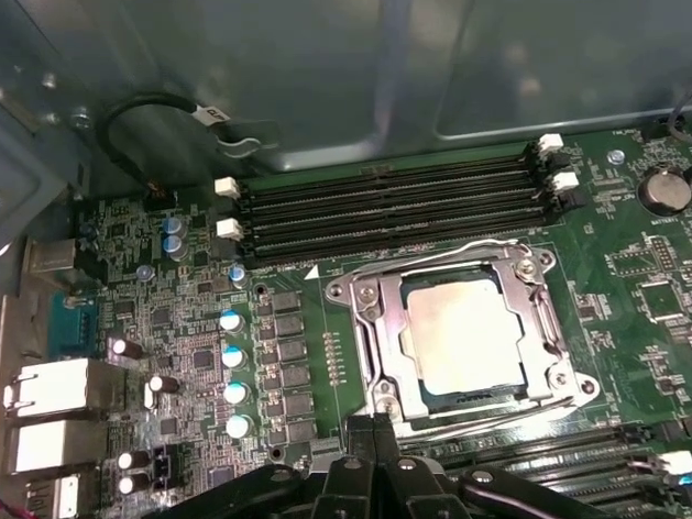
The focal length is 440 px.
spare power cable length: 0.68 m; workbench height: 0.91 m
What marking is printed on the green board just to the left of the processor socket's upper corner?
A small white triangle
Quick one: depth of the surface at (519,35)?
15.7 cm.
Compute the depth of the surface at (346,365) in camera coordinates.
17.7 cm.
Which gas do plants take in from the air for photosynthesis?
Carbon dioxide
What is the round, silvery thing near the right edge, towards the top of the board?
It looks like a coin-cell battery in its holder.
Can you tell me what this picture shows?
It shows a green computer motherboard inside a metal case, with a processor in its socket, memory slots and the dark end of a gripper at the bottom edge.
Is it more than 10 cm from the camera to the point at (545,313)? (yes/no)
Yes.
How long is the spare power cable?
0.68 m
